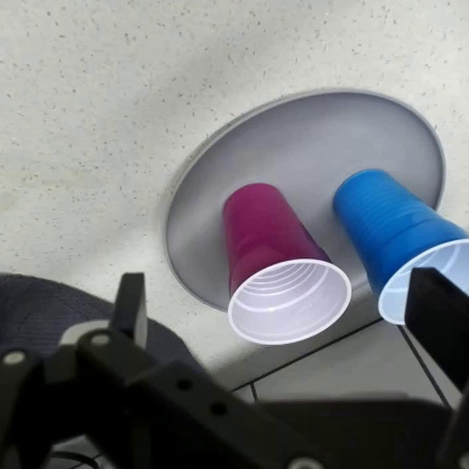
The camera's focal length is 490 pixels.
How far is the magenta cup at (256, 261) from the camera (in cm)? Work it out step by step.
Real size ~ 12.3 cm
Edge pixels: (222, 217), (315, 334)
Size in the image = sqrt((315 - 222)**2 + (334 - 217)**2) = 149 px
Distance from the camera = focal length * real size / size in the image = 490 * 12.3 / 149 = 40.4 cm
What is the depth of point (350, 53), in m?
0.367
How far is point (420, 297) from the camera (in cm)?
15.0
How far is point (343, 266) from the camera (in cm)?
51.7
